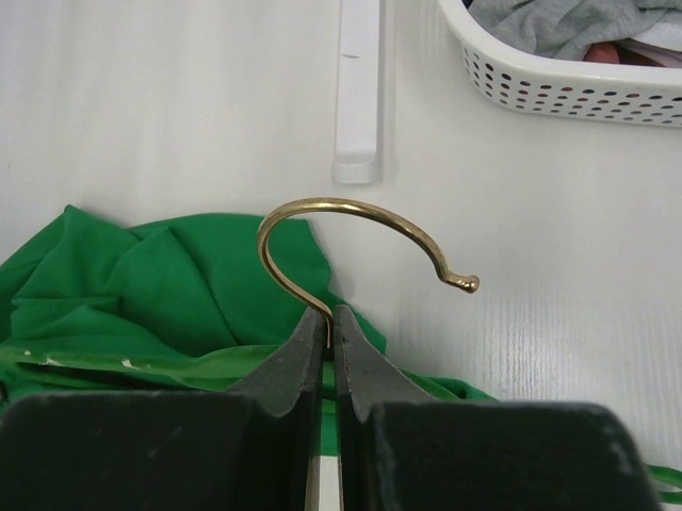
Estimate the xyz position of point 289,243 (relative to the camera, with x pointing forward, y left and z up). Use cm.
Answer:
(29.6, 3.6, 1.1)

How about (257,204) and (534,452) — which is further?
(257,204)

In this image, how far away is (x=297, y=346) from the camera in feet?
0.343

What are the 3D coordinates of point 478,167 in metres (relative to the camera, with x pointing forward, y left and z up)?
(0.292, -0.097, 0.064)

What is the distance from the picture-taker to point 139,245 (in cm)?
30.1

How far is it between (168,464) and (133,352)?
0.830 feet

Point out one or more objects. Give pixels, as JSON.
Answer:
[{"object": "hanger", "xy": [341, 201]}]

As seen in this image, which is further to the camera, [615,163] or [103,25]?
[103,25]

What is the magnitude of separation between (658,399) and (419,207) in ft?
0.619

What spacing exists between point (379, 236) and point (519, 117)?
0.130 meters

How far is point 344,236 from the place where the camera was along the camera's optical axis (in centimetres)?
30.1

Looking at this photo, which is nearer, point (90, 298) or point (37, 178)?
point (90, 298)

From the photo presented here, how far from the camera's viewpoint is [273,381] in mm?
83

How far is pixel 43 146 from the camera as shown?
0.363 meters

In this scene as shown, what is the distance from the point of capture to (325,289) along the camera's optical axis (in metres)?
0.285

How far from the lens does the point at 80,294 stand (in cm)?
29.8

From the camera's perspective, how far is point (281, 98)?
330 mm

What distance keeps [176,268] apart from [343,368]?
0.800ft
